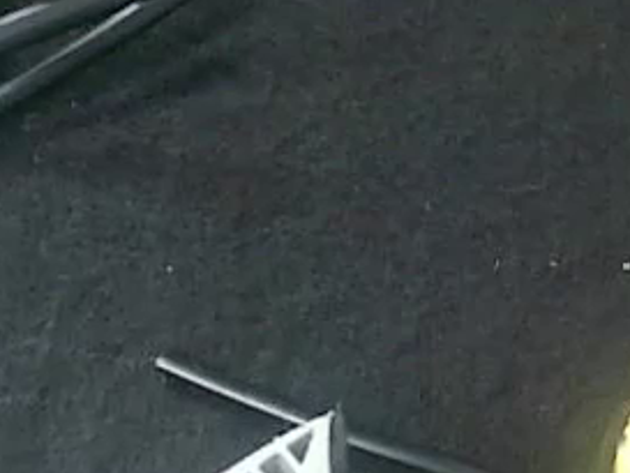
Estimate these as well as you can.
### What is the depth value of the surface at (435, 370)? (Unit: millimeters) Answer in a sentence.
From the lens, the surface at (435, 370) is about 199 millimeters away.

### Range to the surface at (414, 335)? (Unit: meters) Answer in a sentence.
In camera coordinates, the surface at (414, 335) has a depth of 0.202 meters.

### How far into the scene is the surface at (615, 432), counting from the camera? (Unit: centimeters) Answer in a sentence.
The distance between the lens and the surface at (615, 432) is 19.1 centimeters.

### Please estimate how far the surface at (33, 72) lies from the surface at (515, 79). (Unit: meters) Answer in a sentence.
The direct distance between the surface at (33, 72) and the surface at (515, 79) works out to 0.101 meters.

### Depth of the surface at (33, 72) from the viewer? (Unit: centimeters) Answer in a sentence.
The surface at (33, 72) sits 22.4 centimeters from the camera.

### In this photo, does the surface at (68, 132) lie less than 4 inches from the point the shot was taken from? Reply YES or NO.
NO

